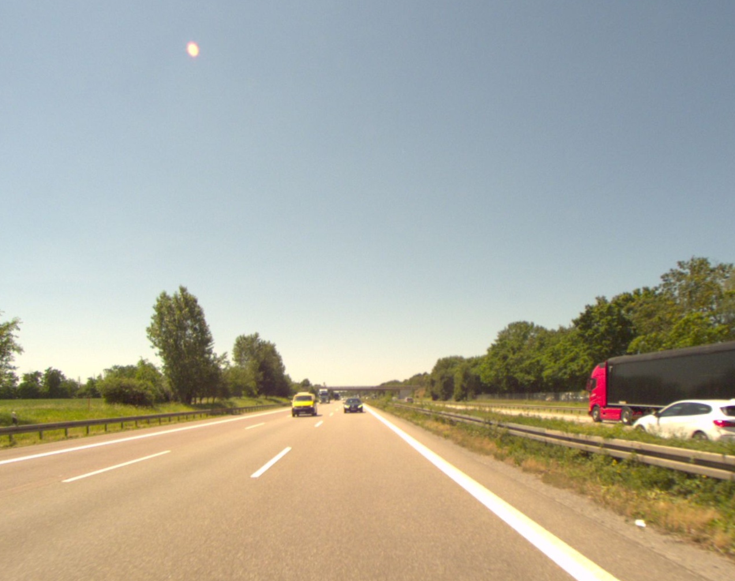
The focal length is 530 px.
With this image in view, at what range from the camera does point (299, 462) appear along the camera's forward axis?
41.7 ft

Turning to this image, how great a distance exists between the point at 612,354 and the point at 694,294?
1739cm

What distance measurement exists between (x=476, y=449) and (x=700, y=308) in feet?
191

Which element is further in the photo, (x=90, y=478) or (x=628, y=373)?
(x=628, y=373)

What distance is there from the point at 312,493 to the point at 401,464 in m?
3.67

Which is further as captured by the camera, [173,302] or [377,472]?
[173,302]

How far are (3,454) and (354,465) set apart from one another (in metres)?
12.8

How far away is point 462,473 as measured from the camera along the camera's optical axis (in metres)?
10.3

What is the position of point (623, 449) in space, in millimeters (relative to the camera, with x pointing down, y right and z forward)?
(2523, 4072, 8159)

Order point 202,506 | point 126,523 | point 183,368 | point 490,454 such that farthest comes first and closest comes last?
point 183,368 > point 490,454 > point 202,506 > point 126,523

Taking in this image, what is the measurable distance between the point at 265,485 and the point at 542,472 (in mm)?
5425

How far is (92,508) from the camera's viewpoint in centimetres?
775

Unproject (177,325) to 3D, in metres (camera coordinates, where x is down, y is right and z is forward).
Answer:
(3.89, -20.17, 55.35)

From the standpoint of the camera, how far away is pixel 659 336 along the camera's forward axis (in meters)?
59.3

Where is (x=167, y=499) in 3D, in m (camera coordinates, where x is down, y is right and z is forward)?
(3.52, -3.40, 8.27)

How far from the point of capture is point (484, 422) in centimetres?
1648

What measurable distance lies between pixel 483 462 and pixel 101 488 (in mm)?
8546

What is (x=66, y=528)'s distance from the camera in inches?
253

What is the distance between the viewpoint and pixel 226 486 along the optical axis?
943 cm

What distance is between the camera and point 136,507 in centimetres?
775

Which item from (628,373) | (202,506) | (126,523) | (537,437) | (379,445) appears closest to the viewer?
(126,523)

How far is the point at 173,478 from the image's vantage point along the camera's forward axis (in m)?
10.6

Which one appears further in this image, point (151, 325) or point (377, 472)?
point (151, 325)
